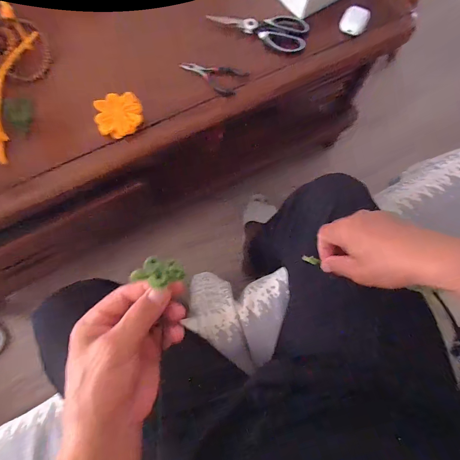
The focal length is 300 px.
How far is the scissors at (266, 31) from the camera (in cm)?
58.5
